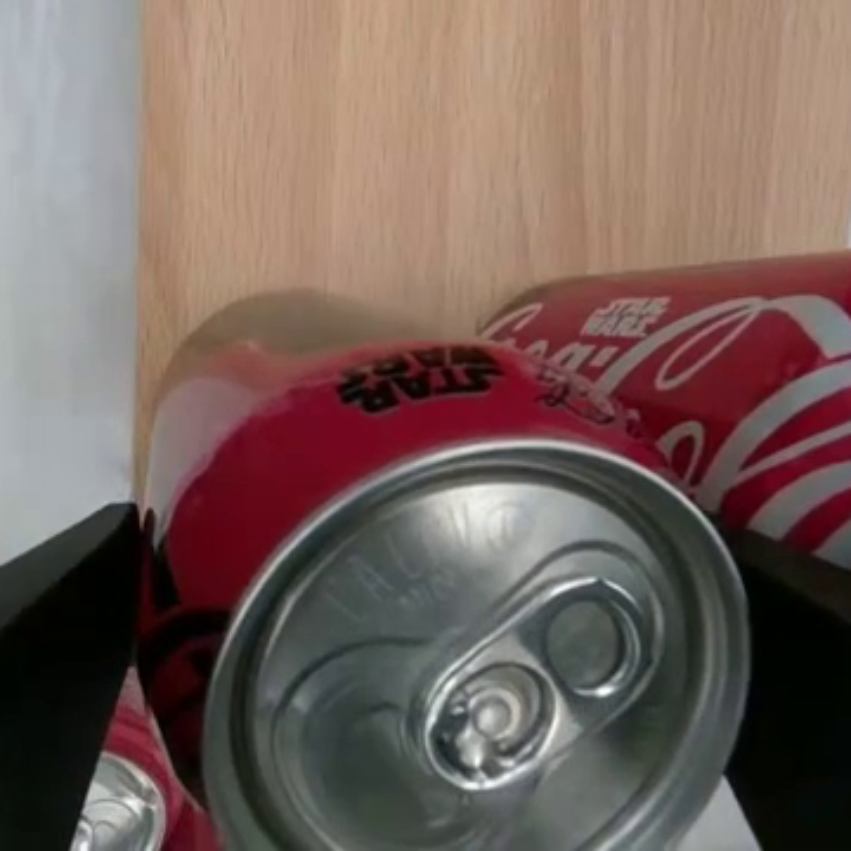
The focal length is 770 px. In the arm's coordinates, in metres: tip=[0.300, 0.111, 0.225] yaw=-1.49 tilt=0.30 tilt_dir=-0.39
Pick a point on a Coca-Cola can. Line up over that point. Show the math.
Coca-Cola can: pixel (478, 639)
Where the gripper would land: (394, 556)
Gap right in the picture ≈ 0.001 m
Gap up in the picture ≈ 0.001 m
Picture right, in the arm's axes = (cos(yaw), sin(yaw)) = (cos(-1.49), sin(-1.49)) = (0.081, -0.997)
Picture up, in the arm's axes = (-sin(yaw), cos(yaw)) = (0.997, 0.081)
Move = gap right · picture right + gap up · picture up = 0.001 · (0.081, -0.997) + 0.001 · (0.997, 0.081) = (0.001, -0.001) m
New position = tip + move = (0.300, 0.111) + (0.001, -0.001) = (0.301, 0.110) m
Distance to move = √(0.001² + (-0.001)²) = 0.001 m
Lined up already (within 0.02 m)? 0.001 < 0.02, so yes
